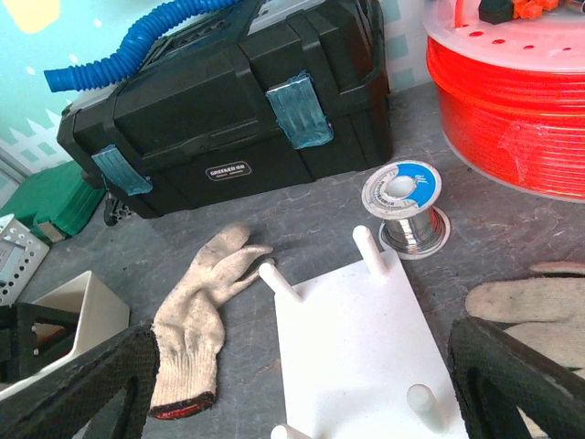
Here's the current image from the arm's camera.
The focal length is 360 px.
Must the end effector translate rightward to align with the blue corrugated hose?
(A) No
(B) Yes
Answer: A
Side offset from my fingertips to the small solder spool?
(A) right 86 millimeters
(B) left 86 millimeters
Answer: A
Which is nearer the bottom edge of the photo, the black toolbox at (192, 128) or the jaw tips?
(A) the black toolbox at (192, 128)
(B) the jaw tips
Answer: B
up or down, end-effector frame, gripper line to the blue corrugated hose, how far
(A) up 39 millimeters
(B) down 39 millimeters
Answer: A
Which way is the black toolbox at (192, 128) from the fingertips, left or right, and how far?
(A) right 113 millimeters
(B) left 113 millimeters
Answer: B
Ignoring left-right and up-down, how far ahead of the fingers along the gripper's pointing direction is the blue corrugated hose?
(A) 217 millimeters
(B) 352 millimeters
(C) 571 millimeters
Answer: B
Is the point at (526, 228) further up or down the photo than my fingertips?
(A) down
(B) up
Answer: B
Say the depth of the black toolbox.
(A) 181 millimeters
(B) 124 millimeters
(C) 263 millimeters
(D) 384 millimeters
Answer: D
